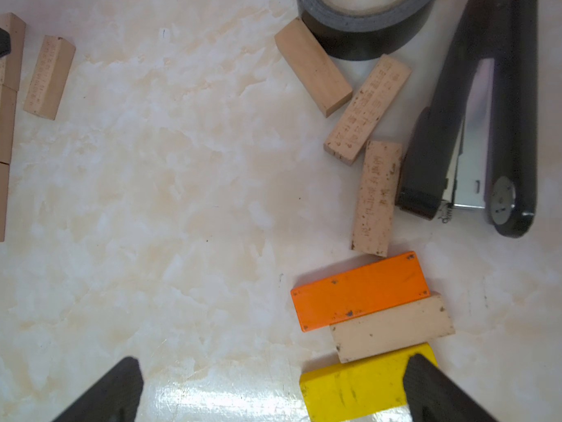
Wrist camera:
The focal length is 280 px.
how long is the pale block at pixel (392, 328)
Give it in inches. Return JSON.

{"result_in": 2.9}

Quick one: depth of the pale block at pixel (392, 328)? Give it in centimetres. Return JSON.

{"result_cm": 18.3}

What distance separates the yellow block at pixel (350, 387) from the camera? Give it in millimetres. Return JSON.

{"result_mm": 184}

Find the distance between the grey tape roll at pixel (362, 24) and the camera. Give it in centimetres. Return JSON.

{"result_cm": 19.2}

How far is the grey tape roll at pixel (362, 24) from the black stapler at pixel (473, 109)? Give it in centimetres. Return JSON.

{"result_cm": 9.1}

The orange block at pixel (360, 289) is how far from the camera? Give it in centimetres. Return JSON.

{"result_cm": 19.0}

